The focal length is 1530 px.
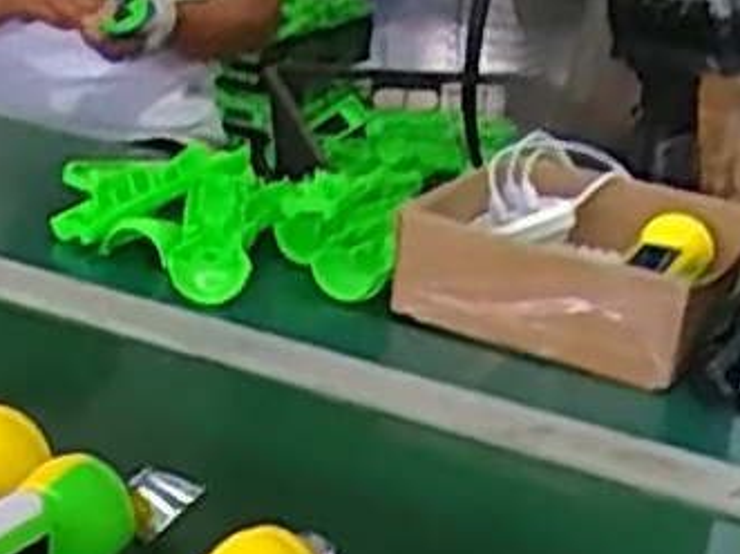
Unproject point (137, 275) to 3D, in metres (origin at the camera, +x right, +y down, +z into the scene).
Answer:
(-0.159, -0.001, 1.043)

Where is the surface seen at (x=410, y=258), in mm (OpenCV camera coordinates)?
(26, -12, 985)

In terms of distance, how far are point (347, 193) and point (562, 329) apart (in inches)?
9.40

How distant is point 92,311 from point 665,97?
22.37 inches

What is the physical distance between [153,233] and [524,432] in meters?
0.33

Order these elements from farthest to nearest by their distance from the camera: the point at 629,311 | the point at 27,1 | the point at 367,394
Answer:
the point at 27,1
the point at 629,311
the point at 367,394

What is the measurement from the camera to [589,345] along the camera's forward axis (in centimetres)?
94.0

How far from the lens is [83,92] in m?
1.81

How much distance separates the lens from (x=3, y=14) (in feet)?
5.88

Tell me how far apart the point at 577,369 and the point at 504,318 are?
0.07 metres

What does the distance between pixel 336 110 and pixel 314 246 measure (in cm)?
102.7

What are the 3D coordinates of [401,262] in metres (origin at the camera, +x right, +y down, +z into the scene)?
(0.020, -0.009, 0.980)

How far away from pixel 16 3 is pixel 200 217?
2.722ft

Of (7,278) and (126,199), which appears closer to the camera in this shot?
(7,278)

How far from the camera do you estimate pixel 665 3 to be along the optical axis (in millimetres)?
1288

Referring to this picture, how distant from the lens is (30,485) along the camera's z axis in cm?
64.8

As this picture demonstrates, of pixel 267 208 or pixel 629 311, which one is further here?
pixel 267 208

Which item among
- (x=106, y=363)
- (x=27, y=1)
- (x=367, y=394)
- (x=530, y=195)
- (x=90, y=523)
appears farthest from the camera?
(x=27, y=1)

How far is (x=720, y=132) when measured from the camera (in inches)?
65.00

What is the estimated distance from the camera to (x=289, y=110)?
6.820 feet

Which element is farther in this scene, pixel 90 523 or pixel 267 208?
pixel 267 208

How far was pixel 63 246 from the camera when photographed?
3.446 ft

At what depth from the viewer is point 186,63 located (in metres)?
1.84
